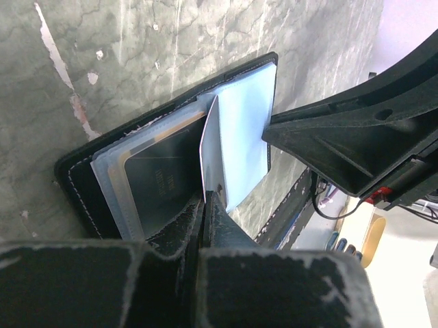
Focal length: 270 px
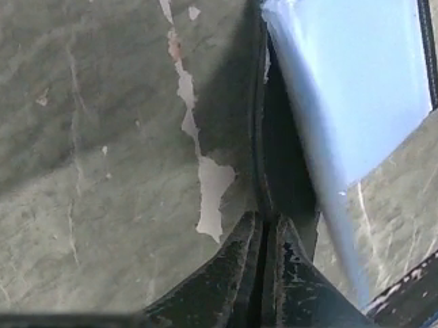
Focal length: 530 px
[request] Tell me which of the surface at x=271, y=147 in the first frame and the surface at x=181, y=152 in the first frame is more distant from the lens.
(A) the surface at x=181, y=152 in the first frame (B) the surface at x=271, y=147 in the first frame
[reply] B
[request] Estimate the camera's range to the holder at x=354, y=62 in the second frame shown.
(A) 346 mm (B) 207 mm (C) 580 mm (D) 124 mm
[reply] B
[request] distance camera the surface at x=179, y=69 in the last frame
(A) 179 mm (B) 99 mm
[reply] A
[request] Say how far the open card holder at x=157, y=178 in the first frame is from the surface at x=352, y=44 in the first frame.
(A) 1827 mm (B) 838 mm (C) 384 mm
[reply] C
